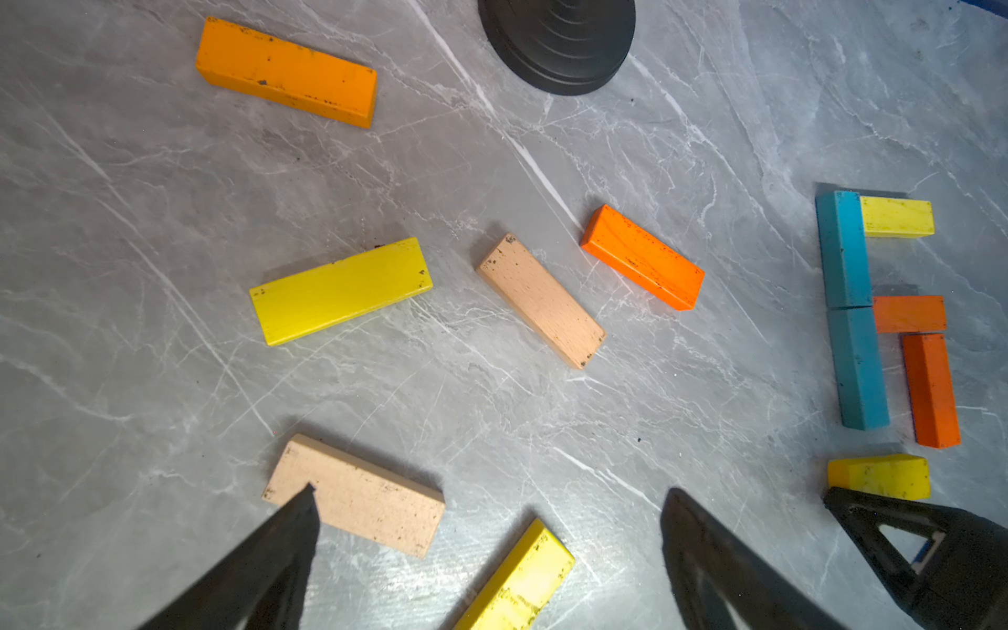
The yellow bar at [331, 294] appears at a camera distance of 19 cm.
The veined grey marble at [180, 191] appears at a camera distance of 19 cm.
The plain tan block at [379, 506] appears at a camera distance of 19 cm.
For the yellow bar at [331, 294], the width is 3 cm.
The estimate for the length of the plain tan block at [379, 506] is 9 cm.
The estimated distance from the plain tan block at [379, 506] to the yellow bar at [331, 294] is 11 cm.
